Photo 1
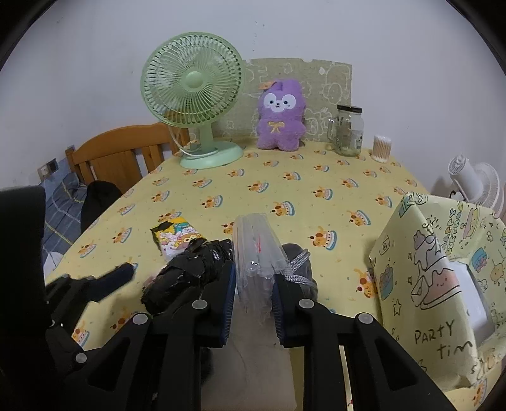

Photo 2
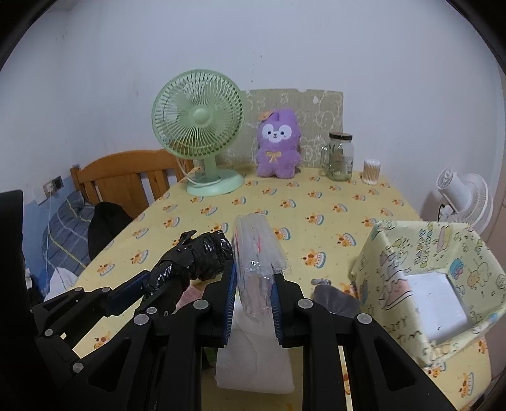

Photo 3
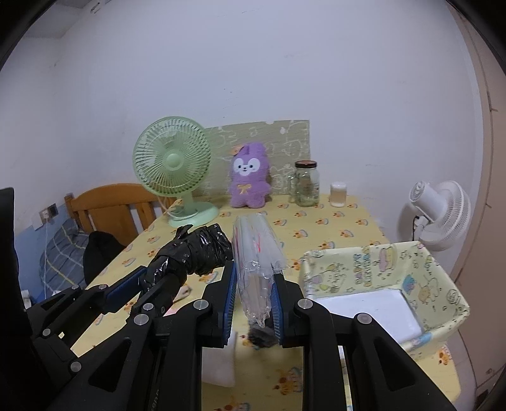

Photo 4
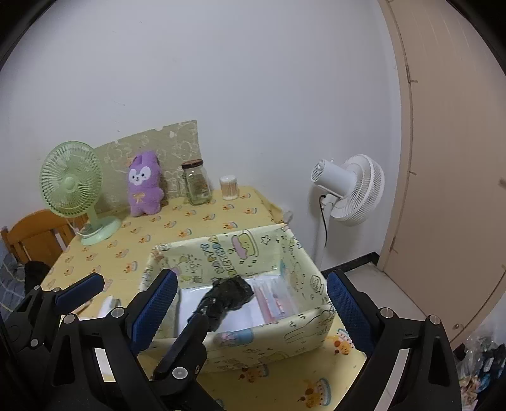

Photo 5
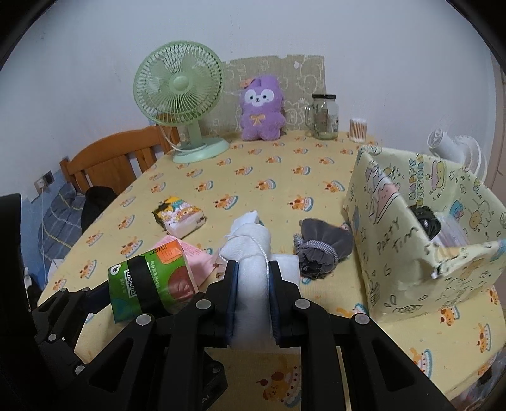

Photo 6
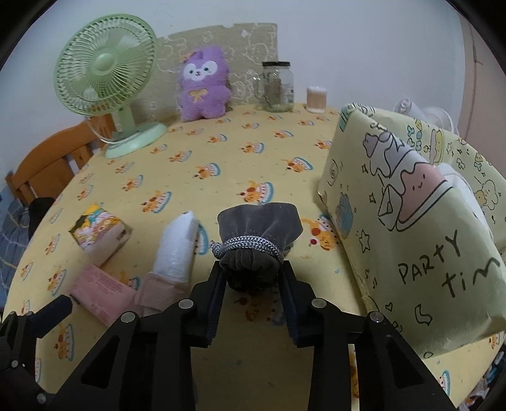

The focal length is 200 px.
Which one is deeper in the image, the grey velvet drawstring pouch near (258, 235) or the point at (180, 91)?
point at (180, 91)
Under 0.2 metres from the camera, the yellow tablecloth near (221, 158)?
Nope
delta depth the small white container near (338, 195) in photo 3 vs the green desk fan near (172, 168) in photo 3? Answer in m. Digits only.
0.131
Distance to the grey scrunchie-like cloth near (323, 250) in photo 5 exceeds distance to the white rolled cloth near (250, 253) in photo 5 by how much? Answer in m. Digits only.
0.046
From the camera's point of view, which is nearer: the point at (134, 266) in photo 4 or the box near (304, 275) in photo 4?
box near (304, 275) in photo 4
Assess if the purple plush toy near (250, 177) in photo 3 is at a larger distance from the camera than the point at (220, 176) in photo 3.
Nope
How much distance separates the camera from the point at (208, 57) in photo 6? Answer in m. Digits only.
0.378
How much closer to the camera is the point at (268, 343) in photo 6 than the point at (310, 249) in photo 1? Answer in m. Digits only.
0.125
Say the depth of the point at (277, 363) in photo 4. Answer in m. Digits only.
0.184
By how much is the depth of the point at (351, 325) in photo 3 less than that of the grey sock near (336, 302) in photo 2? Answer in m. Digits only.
0.105
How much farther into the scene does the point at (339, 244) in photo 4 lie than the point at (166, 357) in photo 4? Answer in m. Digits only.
0.993
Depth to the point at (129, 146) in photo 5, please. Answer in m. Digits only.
0.707
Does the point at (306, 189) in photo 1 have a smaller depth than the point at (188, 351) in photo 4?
Nope
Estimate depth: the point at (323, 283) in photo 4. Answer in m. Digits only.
0.174
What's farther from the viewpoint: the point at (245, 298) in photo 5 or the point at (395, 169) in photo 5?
point at (395, 169) in photo 5
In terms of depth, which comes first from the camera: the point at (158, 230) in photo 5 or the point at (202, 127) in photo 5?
point at (158, 230) in photo 5
